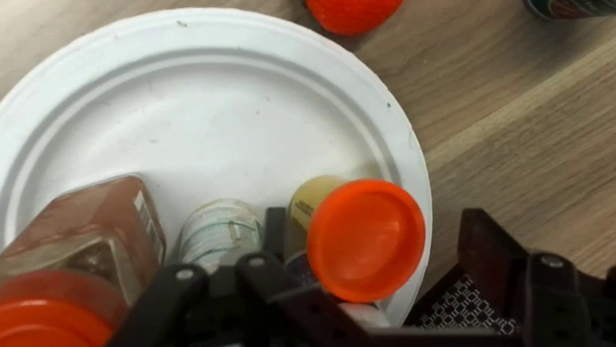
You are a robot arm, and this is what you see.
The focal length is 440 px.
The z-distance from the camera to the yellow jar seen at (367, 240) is 17 cm.
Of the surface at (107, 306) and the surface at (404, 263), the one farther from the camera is the surface at (404, 263).
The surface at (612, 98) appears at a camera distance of 26 cm.
